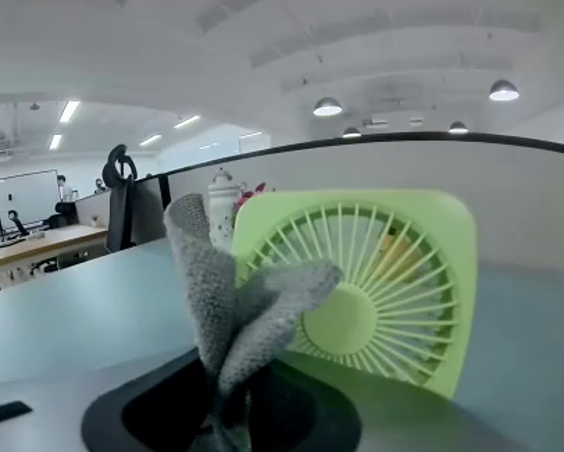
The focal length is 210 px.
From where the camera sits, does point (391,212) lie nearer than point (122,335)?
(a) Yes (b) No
a

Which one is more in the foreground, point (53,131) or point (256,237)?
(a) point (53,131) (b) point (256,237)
b

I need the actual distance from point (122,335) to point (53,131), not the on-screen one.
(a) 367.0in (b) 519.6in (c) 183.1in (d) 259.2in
d

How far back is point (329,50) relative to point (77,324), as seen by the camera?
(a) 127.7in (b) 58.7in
a

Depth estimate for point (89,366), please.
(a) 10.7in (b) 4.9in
b

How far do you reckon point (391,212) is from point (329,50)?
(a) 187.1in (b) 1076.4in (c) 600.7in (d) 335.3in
a

